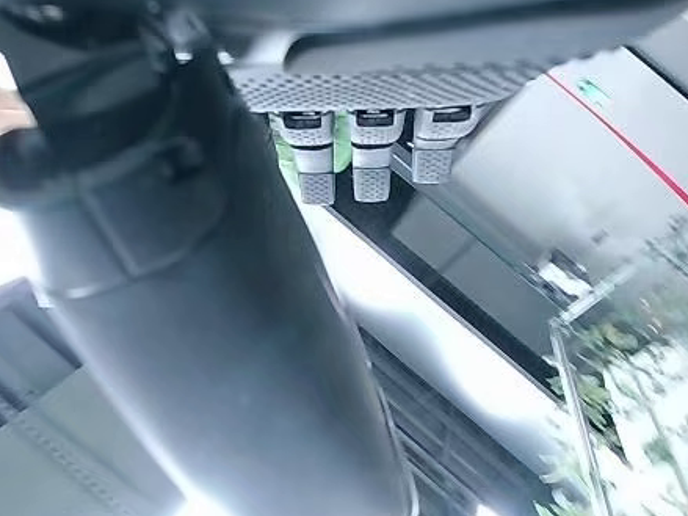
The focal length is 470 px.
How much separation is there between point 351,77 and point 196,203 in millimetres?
35

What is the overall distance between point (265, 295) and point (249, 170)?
0.056 ft

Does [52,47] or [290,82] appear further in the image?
[290,82]

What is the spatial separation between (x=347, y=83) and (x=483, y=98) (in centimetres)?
2.5

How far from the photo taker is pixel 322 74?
6.0 centimetres

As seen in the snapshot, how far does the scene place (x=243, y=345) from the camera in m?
0.06

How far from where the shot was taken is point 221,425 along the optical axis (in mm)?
69

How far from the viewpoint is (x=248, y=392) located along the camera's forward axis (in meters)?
0.07

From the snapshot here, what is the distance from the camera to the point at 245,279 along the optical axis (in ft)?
0.20

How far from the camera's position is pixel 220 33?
0.05m

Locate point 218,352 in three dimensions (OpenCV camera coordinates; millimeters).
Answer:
(-17, 13, 63)

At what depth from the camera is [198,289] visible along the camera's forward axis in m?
0.06

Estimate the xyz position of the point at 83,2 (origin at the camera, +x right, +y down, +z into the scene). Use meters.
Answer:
(-0.027, -0.026, 0.046)

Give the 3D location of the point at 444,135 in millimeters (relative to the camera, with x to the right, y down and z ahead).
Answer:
(29, -36, 140)

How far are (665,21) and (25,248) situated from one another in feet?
0.25

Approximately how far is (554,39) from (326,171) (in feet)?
0.37

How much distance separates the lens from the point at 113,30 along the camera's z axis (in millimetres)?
49

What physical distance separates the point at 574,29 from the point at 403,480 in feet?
0.27

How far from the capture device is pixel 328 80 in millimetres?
75

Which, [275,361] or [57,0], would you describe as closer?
[57,0]
